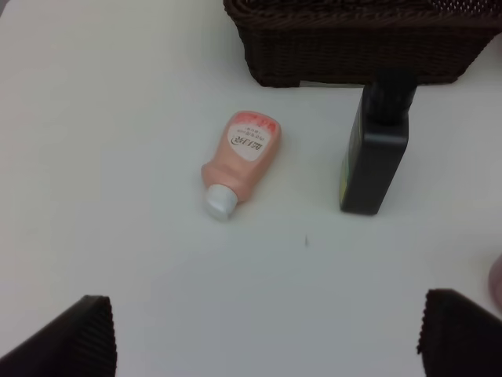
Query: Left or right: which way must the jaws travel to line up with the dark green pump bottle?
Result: right
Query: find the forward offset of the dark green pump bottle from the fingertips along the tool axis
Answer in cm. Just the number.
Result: 23.7
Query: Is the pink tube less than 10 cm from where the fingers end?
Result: no
